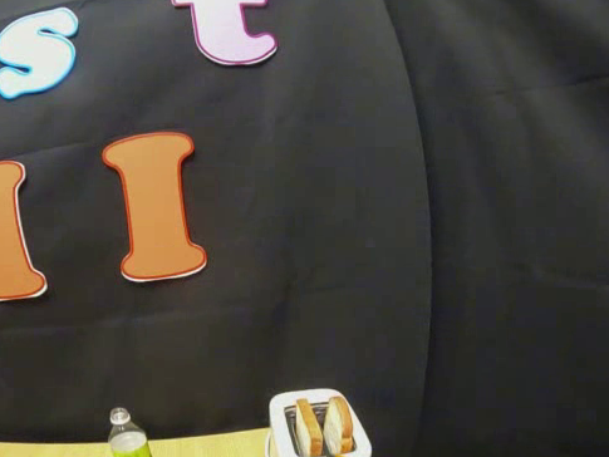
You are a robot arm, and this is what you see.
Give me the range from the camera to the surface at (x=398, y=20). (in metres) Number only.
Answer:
0.874
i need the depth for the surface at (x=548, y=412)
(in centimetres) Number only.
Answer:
58.4
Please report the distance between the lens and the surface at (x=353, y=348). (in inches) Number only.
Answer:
33.7
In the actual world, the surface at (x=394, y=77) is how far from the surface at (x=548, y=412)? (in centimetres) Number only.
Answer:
85.0
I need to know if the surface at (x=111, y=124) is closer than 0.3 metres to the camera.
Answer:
nope
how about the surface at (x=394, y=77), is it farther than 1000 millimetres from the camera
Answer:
nope
